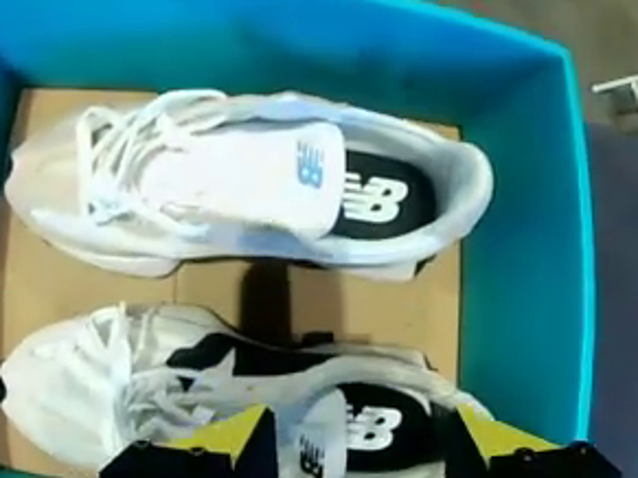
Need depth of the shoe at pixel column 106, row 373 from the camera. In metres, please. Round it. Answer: 0.20 metres.
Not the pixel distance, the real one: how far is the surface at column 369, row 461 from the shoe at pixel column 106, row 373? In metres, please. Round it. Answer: roughly 0.14 metres
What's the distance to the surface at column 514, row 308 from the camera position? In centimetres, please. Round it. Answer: 27 centimetres.
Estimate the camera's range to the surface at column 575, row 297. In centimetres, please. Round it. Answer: 22 centimetres, roughly.
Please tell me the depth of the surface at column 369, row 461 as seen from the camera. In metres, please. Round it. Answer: Depth: 0.22 metres.
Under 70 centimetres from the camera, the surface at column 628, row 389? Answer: yep
